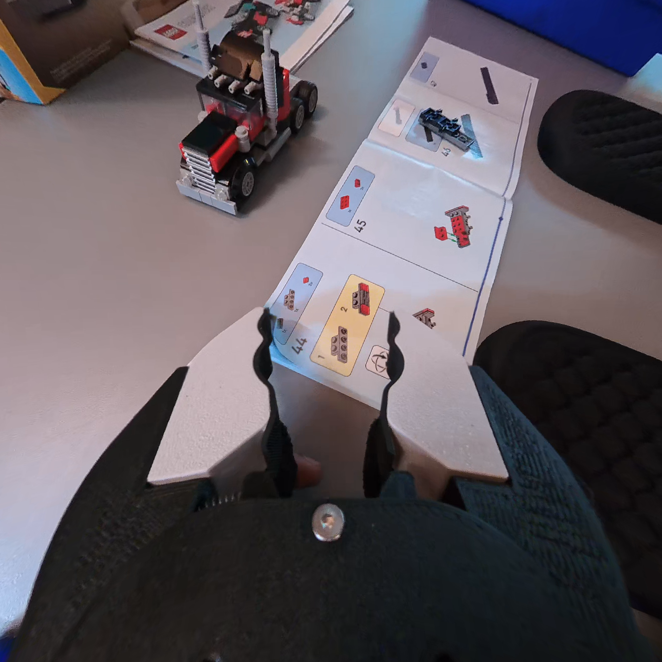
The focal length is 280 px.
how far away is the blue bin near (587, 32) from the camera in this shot approximately 312 millimeters
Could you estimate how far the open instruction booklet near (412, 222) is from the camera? approximately 200 millimeters
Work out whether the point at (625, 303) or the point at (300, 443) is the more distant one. the point at (625, 303)
